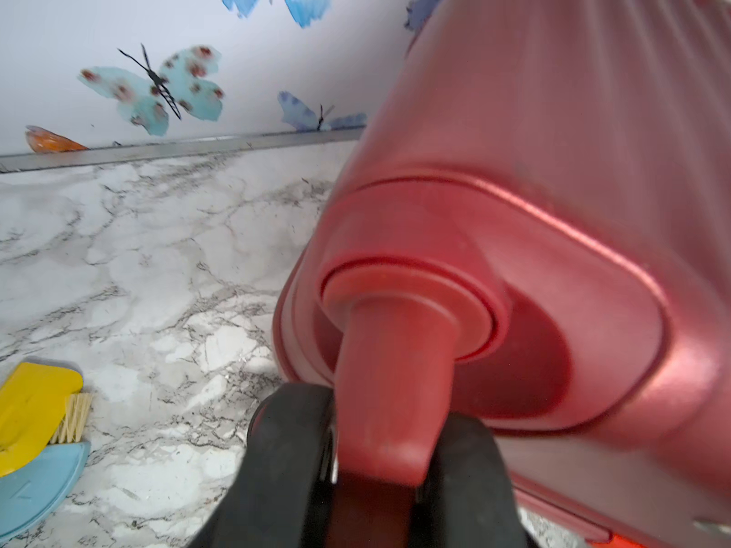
Between pixel (168,244) and the blue dustpan at (23,501), the one lying at greater depth is pixel (168,244).
The estimated depth of pixel (13,82) from the camera is 30 centimetres.
Along the camera's viewing axis, pixel (222,65) is 36 centimetres out.
From the camera's viewpoint, the closer of pixel (18,504) and pixel (464,418) is pixel (464,418).
Relative to the camera, pixel (183,353) sits at a depth of 31 centimetres.
The distance between the lens and pixel (302,108) is 43 centimetres.
